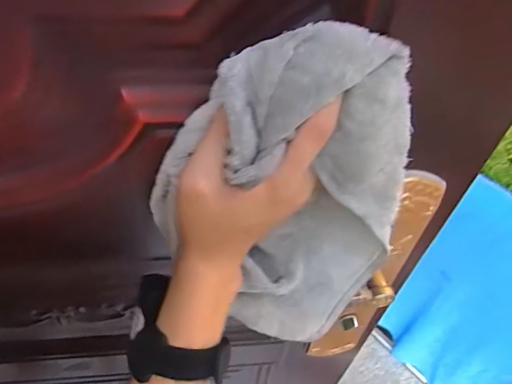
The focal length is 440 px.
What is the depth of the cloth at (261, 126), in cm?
31.3
